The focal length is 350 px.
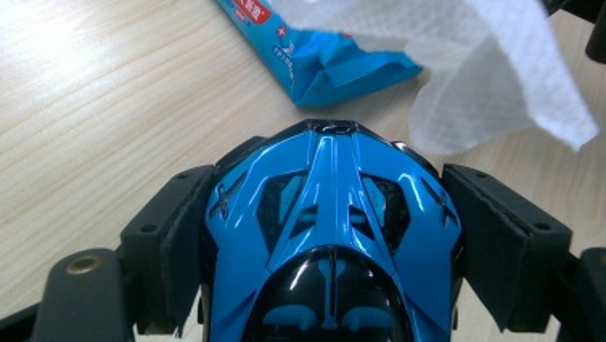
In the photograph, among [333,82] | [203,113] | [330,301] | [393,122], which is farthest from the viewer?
[393,122]

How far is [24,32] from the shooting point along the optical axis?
0.22 m

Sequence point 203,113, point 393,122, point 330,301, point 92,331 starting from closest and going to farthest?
point 92,331
point 330,301
point 203,113
point 393,122

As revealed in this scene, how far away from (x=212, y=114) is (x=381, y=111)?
4.54 inches

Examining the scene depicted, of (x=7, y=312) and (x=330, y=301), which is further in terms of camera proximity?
(x=7, y=312)

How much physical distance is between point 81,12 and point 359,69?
0.674 feet

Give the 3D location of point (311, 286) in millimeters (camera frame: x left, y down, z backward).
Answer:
(-2, 24, -73)

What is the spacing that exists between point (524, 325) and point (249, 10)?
0.23 metres

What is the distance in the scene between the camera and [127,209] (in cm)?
17.2

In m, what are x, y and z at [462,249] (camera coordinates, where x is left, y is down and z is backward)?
(-0.037, 0.018, -0.082)

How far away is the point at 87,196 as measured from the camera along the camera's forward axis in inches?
6.77

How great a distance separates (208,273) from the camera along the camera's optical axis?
0.261ft

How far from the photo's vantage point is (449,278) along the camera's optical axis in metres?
0.08

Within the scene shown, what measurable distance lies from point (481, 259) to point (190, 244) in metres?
0.06

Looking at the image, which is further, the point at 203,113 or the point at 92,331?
the point at 203,113

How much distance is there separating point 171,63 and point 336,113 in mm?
117

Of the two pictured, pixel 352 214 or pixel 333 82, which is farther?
pixel 333 82

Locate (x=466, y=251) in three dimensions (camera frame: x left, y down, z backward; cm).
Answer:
(-3.9, 1.9, -8.4)

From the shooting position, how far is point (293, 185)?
80mm

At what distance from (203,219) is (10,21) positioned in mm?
250

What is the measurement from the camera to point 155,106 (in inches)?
8.29

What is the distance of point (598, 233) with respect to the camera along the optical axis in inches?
8.69

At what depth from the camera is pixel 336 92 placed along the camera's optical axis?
0.717 feet
